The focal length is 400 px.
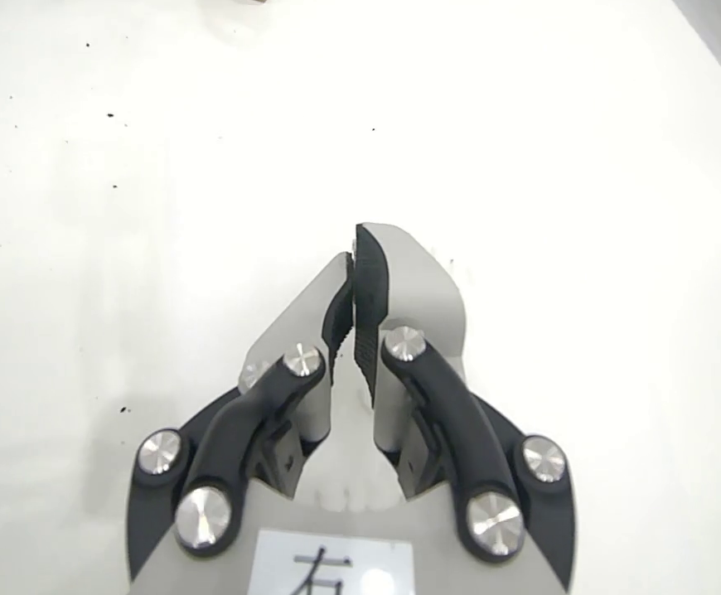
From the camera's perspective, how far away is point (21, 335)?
0.144 metres

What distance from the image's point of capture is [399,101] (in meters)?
0.204

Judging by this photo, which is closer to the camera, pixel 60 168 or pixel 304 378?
pixel 304 378

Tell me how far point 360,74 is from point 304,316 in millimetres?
166

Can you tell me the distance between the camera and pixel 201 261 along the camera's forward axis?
16.3 cm

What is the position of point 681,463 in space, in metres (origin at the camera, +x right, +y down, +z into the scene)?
(0.147, 0.076, 0.188)

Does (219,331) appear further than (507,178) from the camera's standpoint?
No

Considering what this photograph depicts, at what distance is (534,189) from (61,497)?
9.77 inches

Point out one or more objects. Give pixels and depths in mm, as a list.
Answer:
- table (545, 165): 214 mm

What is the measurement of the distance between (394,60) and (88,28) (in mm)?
166

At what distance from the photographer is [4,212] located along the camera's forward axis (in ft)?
0.494

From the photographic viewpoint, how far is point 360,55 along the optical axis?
20.6 cm

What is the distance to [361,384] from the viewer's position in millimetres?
164

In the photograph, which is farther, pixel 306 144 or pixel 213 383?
pixel 306 144

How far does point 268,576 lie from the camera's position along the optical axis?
5.8cm

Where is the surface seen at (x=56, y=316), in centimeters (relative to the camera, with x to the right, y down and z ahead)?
(-12.0, 0.8, 14.8)

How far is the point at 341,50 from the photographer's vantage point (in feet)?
0.671
